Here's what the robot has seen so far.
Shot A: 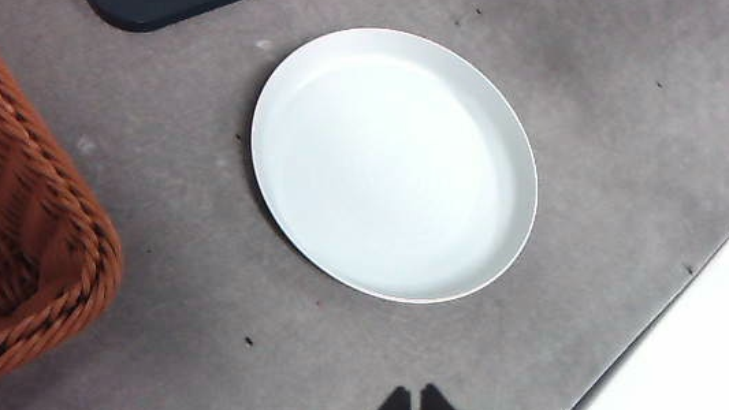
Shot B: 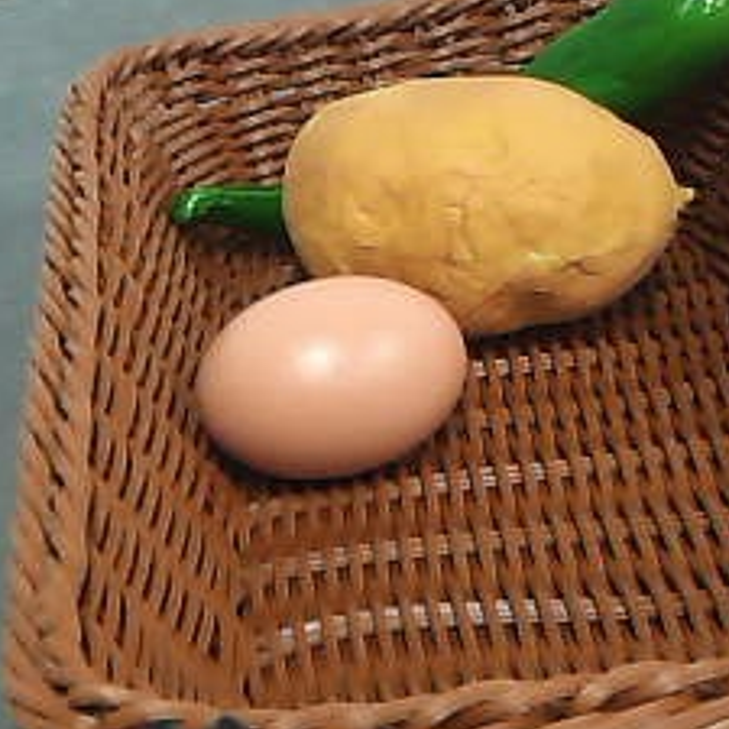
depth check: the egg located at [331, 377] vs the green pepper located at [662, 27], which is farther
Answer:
green pepper
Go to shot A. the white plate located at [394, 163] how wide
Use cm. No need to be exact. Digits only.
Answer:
19
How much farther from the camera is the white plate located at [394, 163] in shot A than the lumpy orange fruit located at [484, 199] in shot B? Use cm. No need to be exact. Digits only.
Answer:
7
